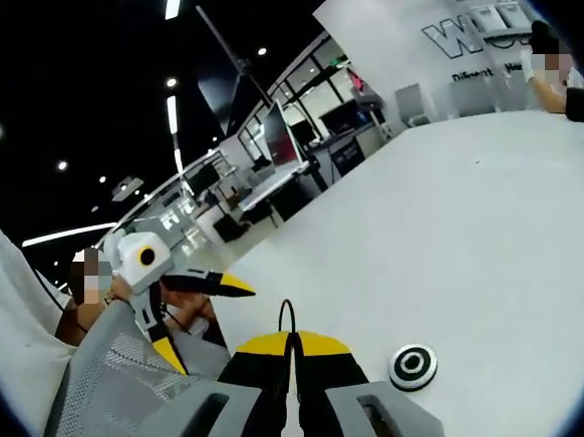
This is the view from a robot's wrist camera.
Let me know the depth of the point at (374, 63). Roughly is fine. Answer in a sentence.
Relative to the camera, the point at (374, 63) sits at a depth of 1.8 m.

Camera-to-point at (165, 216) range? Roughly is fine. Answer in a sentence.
From the lens, the point at (165, 216) is about 4.8 m away.

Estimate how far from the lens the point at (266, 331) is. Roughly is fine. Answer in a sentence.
The distance between the lens and the point at (266, 331) is 0.3 m.

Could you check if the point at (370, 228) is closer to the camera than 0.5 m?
yes

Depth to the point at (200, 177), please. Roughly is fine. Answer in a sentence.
The point at (200, 177) appears at a camera distance of 3.6 m.

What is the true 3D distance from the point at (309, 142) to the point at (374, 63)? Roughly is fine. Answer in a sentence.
The distance of the point at (309, 142) from the point at (374, 63) is about 1.5 m.

